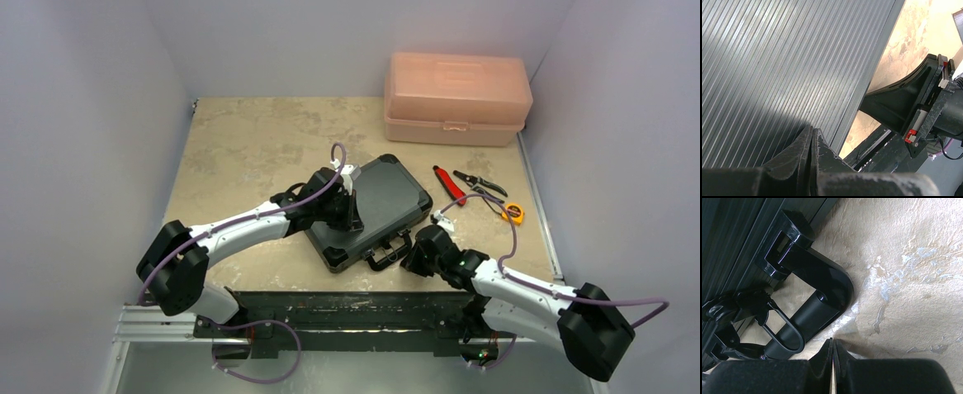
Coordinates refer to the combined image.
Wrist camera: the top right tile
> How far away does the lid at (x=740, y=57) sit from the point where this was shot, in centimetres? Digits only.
11.6
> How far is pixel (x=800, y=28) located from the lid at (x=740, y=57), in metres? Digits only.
0.045
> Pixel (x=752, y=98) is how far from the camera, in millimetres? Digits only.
124
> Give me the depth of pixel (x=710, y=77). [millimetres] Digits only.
108
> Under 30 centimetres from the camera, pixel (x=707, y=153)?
yes
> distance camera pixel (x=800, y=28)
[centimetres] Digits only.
13.5
